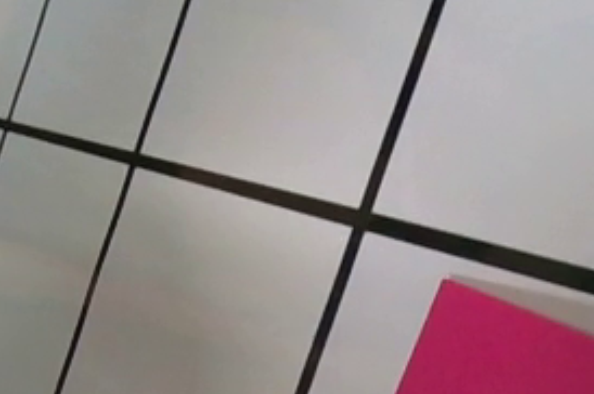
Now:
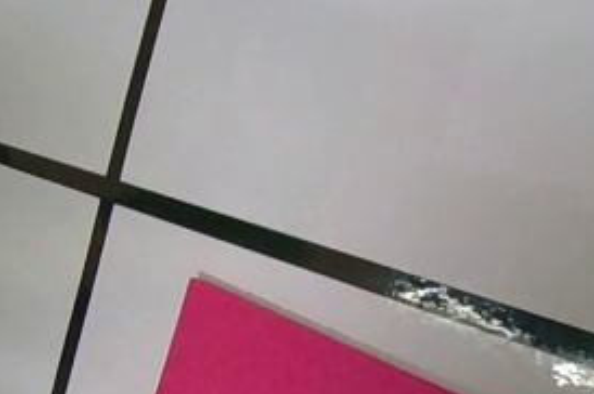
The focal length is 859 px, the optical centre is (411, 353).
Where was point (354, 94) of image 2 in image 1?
[592, 134]
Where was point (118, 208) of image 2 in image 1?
[368, 235]
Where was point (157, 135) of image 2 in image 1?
[408, 174]
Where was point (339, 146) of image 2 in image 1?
[576, 176]
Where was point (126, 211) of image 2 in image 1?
[376, 236]
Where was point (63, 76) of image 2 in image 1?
[325, 130]
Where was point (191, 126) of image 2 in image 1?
[440, 165]
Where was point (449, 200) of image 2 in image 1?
out of view
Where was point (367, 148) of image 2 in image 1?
out of view
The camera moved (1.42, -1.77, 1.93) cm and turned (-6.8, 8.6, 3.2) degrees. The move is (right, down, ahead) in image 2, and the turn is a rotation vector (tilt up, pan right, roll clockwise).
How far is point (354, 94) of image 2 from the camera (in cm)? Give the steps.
In image 1: (592, 134)
Lens distortion: small
With the camera's turn undone = (592, 134) rotated by (6.8, -8.6, -3.2) degrees = (449, 20)
Parallax in x = 449 − 354 = 95 px
Pixels from centre = 449 − 411 = 38 px
Depth = (focal length × move right − pixels from centre × move ahead) ÷ parallax = (859 × 1.42 − 38 × 1.93) ÷ 95 = (1219.78 − 73.34) ÷ 95 = 1146.44 ÷ 95 = 12.1 cm
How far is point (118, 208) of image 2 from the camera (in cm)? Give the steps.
In image 1: (368, 235)
Lens distortion: small
With the camera's turn undone = (368, 235) rotated by (6.8, -8.6, -3.2) degrees = (224, 132)
Parallax in x = 224 − 118 = 106 px
Pixels from centre = 224 − 411 = -187 px
Depth = (focal length × move right − pixels from centre × move ahead) ÷ parallax = (859 × 1.42 − (-187) × 1.93) ÷ 106 = (1219.78 − (-360.91)) ÷ 106 = 1580.69 ÷ 106 = 14.9 cm
